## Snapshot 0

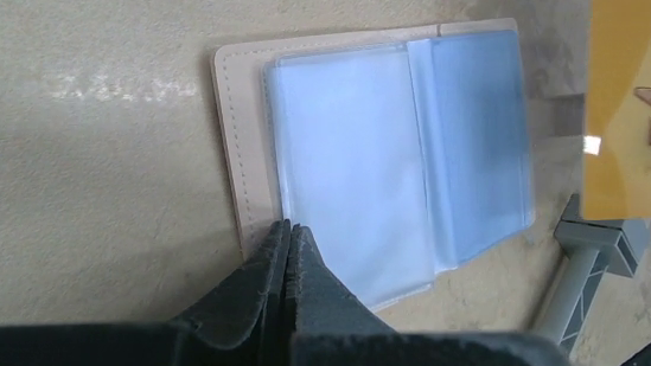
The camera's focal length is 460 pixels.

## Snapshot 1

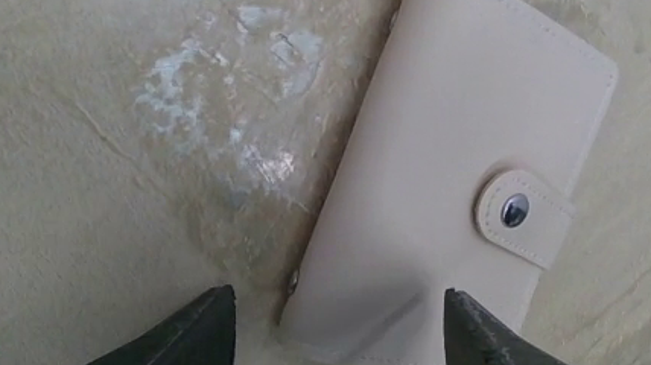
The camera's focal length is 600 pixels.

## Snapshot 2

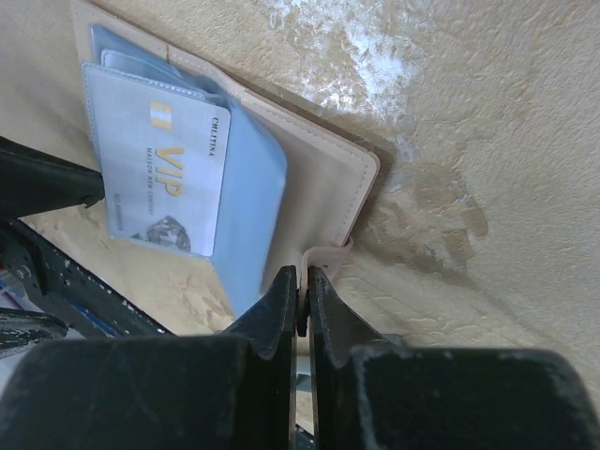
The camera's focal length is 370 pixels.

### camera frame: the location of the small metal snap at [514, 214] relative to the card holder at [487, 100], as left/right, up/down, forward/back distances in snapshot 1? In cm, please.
right 1.0 cm, down 3.0 cm, forward 1.0 cm

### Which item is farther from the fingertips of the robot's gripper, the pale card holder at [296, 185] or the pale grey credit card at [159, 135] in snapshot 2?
the pale grey credit card

